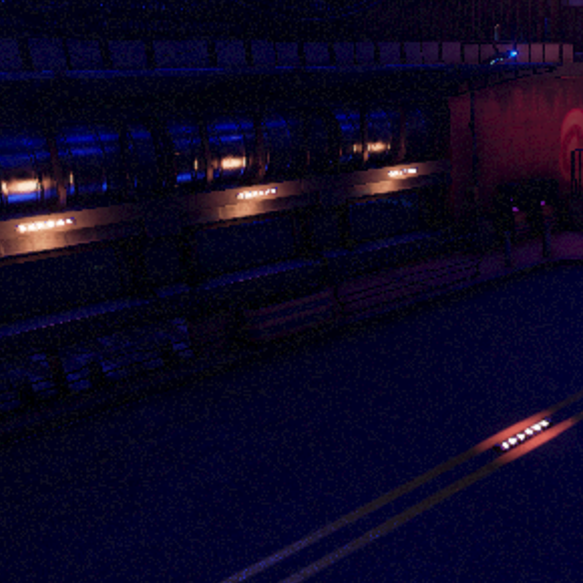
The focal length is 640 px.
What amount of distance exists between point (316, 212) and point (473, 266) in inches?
194

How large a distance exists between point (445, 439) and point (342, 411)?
210 centimetres

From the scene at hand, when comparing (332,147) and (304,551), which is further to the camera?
(332,147)

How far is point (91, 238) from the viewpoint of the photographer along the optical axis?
1595cm

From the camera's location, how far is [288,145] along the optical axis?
60.0 ft

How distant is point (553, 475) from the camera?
26.3ft

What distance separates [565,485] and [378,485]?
8.12 ft

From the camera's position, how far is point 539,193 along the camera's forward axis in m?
22.1

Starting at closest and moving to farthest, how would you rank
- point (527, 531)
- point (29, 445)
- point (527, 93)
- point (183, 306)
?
point (527, 531) < point (29, 445) < point (183, 306) < point (527, 93)

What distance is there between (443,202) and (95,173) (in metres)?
11.2

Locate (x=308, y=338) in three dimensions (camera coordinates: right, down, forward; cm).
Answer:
(49, 111, 1468)

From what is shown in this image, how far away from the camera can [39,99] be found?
548 inches

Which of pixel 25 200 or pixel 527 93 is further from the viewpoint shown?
pixel 527 93

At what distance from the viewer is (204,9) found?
58.3 ft

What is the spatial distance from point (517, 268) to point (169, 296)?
976cm

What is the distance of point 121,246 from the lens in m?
16.8

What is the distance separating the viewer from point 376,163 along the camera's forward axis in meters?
21.5

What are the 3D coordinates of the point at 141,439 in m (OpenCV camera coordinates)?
(-2.36, 2.48, 11.12)

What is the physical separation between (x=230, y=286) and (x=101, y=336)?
542 centimetres

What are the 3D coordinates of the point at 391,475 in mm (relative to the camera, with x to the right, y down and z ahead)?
(1420, 2575, 8718)

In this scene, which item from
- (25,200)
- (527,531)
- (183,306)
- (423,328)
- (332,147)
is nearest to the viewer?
(527,531)

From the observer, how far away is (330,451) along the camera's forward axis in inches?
381
